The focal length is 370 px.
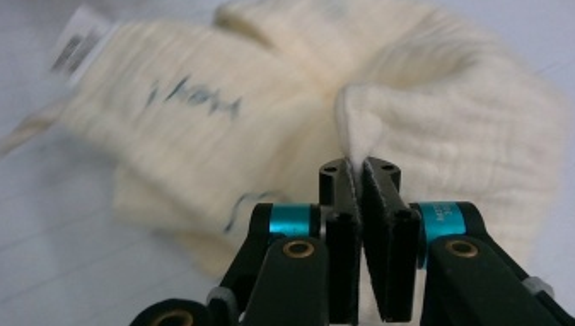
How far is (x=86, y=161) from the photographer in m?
0.17

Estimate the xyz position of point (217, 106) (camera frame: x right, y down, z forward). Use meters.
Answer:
(-0.019, -0.016, 0.106)

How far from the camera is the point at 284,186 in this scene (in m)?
0.10

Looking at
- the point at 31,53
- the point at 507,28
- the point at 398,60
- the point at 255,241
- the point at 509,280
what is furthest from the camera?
the point at 507,28

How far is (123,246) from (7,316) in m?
0.04

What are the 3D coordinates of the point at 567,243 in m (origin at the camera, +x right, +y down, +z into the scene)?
(0.133, 0.038, 0.164)

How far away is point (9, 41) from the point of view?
197mm

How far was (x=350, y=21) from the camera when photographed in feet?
0.47

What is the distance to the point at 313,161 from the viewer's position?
0.364ft

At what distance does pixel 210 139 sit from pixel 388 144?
0.169 feet

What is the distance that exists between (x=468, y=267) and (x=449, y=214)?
0.02m

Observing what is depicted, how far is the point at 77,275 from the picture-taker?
5.53 inches

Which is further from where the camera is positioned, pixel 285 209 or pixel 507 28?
pixel 507 28

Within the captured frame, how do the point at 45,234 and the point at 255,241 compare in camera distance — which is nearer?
the point at 255,241

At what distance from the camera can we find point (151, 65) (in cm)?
12.0

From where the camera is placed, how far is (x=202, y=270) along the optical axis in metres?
0.14

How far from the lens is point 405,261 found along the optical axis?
74mm

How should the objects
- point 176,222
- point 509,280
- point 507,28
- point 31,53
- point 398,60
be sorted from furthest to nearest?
point 507,28
point 31,53
point 398,60
point 176,222
point 509,280

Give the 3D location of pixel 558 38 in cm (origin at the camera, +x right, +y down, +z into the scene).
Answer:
(19.1, -8.8, 24.7)

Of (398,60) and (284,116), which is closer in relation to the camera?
(284,116)

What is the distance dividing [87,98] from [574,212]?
0.22 metres

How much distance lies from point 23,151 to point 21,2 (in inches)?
3.86
